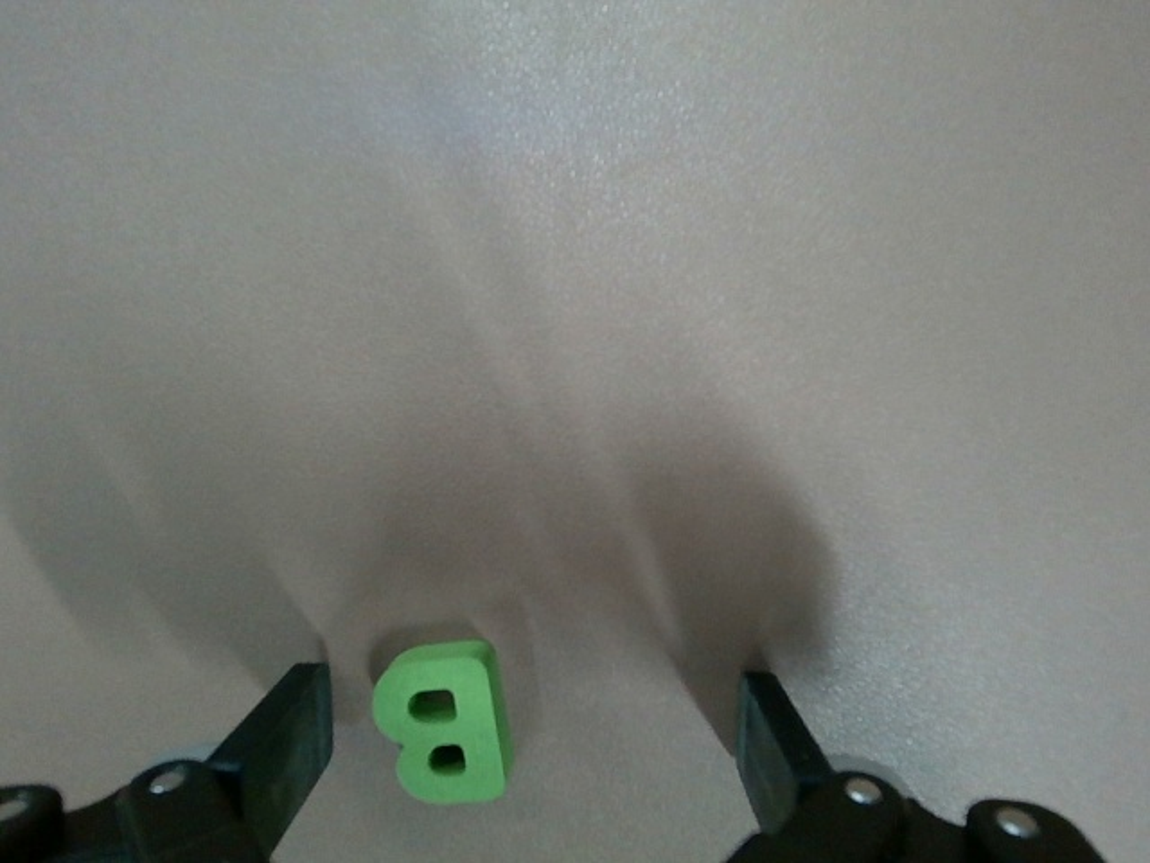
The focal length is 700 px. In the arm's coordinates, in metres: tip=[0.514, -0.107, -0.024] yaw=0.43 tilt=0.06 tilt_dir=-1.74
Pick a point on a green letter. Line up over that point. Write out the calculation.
Green letter: pixel (441, 693)
Going straight down, the gripper lands at: (536, 702)
Error right in the picture ≈ -0.018 m
Error up in the picture ≈ 0.013 m
Picture right, in the arm's axes = (cos(yaw), sin(yaw)) = (cos(0.43), sin(0.43)) = (0.909, 0.417)
Picture up, in the arm's axes = (-sin(yaw), cos(yaw)) = (-0.417, 0.909)
Move = error right * picture right + error up * picture up = -0.018 * (0.909, 0.417) + 0.013 * (-0.417, 0.909) = (-0.022, 0.004) m
Target = tip + move = (0.514, -0.107) + (-0.022, 0.004) = (0.492, -0.103) m
Length of the move = sqrt((-0.022)^2 + 0.004^2) = 0.022 m
Lined up before the move (within 0.02 m)? 0.022 >= 0.02, so no
